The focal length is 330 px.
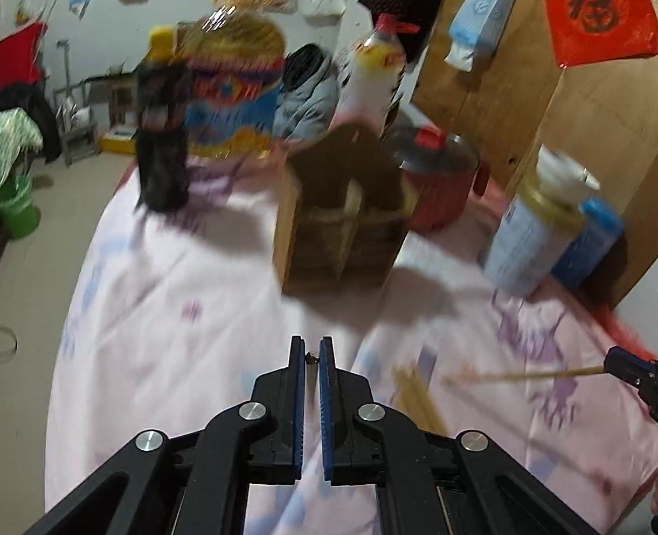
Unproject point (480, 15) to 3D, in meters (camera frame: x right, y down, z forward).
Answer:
(0.464, -0.744, 0.698)

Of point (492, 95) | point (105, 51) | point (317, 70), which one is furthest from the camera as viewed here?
point (105, 51)

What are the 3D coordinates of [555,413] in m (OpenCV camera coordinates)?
(0.321, 0.205, 0.352)

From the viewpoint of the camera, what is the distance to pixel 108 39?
5.132 ft

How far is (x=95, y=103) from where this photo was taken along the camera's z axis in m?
1.83

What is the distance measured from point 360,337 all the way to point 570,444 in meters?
0.35

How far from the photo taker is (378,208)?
40.8cm

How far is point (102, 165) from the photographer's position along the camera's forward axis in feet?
5.58

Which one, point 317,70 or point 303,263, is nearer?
point 303,263

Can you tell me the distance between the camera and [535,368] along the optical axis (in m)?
0.40

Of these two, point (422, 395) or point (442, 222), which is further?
point (442, 222)

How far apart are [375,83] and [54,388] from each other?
2.045 ft

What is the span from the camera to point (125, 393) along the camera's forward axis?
0.26 metres

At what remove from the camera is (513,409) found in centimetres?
35.0

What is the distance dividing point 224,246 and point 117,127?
88.00 inches

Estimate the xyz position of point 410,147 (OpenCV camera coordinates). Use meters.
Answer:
(0.131, -0.188, 0.488)

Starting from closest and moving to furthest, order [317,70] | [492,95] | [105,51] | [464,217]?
1. [464,217]
2. [492,95]
3. [317,70]
4. [105,51]

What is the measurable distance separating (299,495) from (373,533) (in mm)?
80

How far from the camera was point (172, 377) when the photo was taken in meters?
0.29

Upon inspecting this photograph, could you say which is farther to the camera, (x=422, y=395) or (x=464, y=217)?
(x=464, y=217)

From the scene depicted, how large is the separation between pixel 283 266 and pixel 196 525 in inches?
13.12

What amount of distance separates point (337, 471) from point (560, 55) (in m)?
0.95

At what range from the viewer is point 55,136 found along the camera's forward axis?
1.52 m
